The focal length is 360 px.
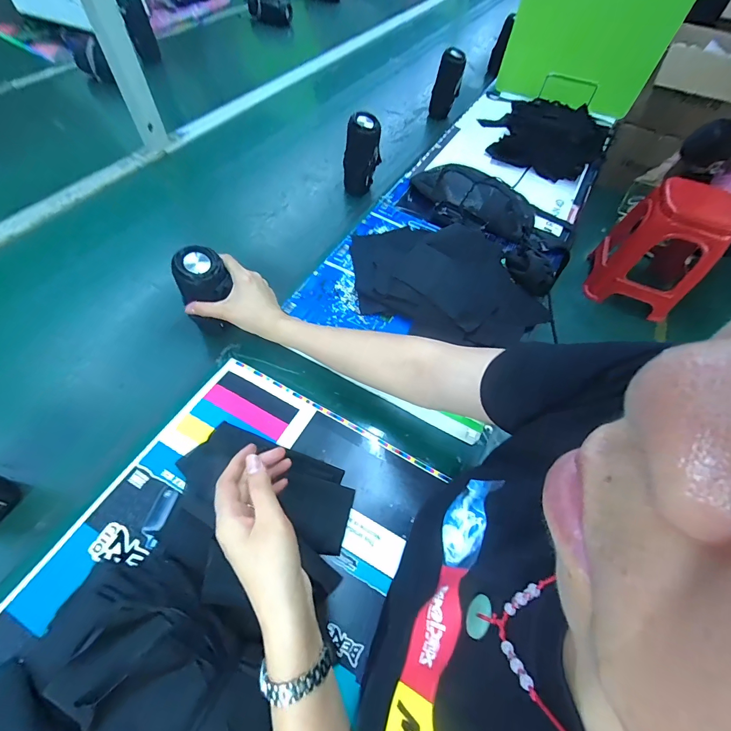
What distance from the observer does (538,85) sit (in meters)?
0.985

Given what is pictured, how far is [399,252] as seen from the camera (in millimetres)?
617

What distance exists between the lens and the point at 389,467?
18.10 inches

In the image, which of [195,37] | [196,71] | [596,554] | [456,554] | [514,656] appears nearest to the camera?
[596,554]

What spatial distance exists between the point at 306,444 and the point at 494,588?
307 mm

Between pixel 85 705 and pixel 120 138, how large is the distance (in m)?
1.343

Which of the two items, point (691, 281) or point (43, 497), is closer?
point (43, 497)

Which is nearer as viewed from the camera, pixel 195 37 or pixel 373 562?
pixel 373 562

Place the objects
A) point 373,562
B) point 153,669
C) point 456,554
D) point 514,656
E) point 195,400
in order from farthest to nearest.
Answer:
1. point 195,400
2. point 373,562
3. point 153,669
4. point 456,554
5. point 514,656

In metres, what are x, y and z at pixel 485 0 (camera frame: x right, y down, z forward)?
(0.484, -1.477, 1.437)

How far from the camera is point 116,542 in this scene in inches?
15.51

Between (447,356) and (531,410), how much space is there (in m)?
0.130

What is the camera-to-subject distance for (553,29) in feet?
2.394

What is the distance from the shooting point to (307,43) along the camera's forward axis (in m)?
1.317

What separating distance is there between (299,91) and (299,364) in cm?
86.3

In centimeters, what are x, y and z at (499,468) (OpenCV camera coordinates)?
(10.3, 7.9, 27.2)

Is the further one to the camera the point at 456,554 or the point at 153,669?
the point at 153,669

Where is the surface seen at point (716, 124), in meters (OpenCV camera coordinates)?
(1.194, -0.819, 1.208)

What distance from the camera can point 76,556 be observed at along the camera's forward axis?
0.385 meters

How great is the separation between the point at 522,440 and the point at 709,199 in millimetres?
1660

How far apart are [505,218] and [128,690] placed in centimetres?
82.2

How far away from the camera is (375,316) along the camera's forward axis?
592 millimetres

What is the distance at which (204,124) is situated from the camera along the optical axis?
881 mm
